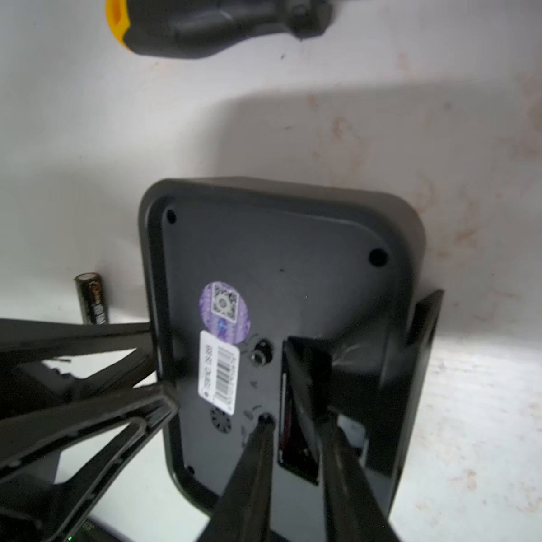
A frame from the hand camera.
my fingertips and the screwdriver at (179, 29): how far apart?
5.3 in from the fingertips.
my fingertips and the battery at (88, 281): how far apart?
6.8 in from the fingertips.
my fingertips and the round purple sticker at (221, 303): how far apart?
1.9 in from the fingertips.
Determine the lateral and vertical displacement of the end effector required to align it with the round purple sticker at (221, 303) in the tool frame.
It's 1.0 in to the left and 1.2 in up in the gripper's frame.
